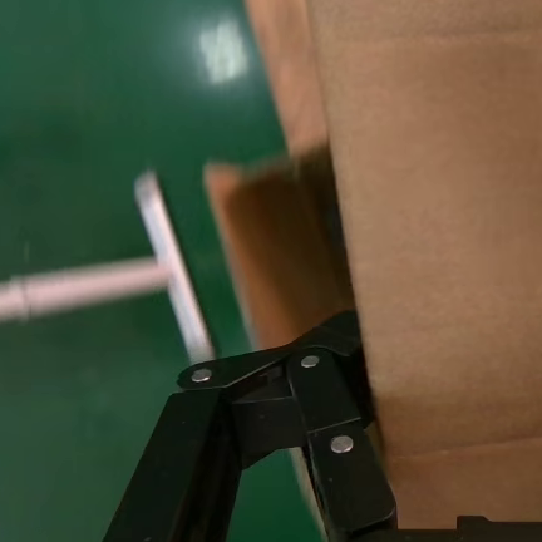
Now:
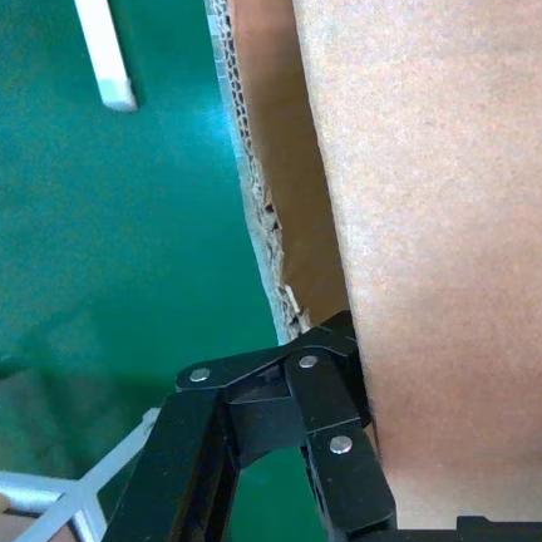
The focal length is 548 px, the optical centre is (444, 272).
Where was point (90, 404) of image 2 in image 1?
out of view
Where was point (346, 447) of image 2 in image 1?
on the gripper
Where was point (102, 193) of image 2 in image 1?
hidden
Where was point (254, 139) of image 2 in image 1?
[265, 339]
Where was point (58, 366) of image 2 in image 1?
out of view
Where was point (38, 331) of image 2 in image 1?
out of view
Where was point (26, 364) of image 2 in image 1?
out of view
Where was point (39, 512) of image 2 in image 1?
out of view
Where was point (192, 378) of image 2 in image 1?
on the gripper
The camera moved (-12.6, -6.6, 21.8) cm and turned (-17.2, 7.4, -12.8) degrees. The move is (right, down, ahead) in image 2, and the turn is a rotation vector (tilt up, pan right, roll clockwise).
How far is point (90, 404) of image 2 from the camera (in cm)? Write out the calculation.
Match in image 1: out of view, so can't triangulate
Depth: about 149.1 cm
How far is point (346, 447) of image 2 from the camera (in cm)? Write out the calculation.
Match in image 1: it moves with the camera, so can't triangulate
Depth: about 9.4 cm
